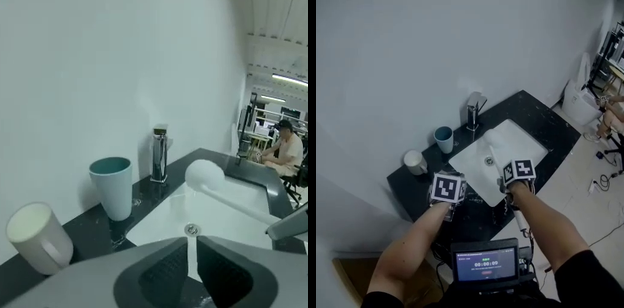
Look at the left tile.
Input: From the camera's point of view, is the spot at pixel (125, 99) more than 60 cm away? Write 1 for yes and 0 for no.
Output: 0
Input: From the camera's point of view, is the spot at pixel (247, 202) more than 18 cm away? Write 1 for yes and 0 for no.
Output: 1
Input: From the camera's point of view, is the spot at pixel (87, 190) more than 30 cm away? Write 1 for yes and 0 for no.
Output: 1
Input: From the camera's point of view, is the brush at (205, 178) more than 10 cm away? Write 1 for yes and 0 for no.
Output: 1
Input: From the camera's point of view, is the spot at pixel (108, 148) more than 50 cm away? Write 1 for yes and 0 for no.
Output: 0
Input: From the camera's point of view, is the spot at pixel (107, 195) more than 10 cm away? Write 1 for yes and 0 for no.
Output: 1
